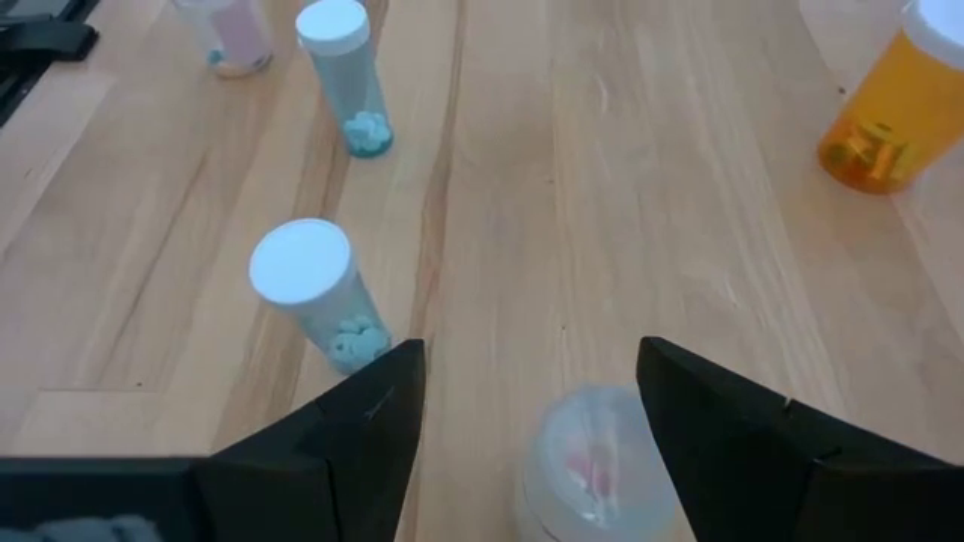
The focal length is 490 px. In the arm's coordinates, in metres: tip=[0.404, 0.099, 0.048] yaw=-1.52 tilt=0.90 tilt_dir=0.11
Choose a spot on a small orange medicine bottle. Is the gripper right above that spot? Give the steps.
Small orange medicine bottle: pixel (898, 127)
Where the gripper would land: (528, 424)
Gap right in the image: about 0.142 m
Gap up in the image: about 0.100 m
Image right, in the arm's axes = (cos(yaw), sin(yaw)) = (cos(-1.52), sin(-1.52)) = (0.051, -0.999)
Image up, in the arm's axes = (-sin(yaw), cos(yaw)) = (0.999, 0.051)
Move = gap right * image right + gap up * image up = 0.142 * (0.051, -0.999) + 0.100 * (0.999, 0.051) = (0.107, -0.137) m
Target = tip + move = (0.404, 0.099) + (0.107, -0.137) = (0.511, -0.038) m
Distance to move = sqrt(0.107^2 + (-0.137)^2) = 0.174 m
Lined up (within 0.02 m)? 0.174 >= 0.02, so no
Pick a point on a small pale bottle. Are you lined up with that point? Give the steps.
Small pale bottle: pixel (222, 36)
Where the gripper would land: (528, 424)
Gap right in the image: about -0.145 m
Gap up in the image: about 0.184 m
Image right, in the arm's axes = (cos(yaw), sin(yaw)) = (cos(-1.52), sin(-1.52)) = (0.051, -0.999)
Image up, in the arm's axes = (-sin(yaw), cos(yaw)) = (0.999, 0.051)
Move = gap right * image right + gap up * image up = -0.145 * (0.051, -0.999) + 0.184 * (0.999, 0.051) = (0.176, 0.154) m
Target = tip + move = (0.404, 0.099) + (0.176, 0.154) = (0.580, 0.253) m
Distance to move = sqrt(0.176^2 + 0.154^2) = 0.234 m
Lined up (within 0.02 m)? 0.234 >= 0.02, so no
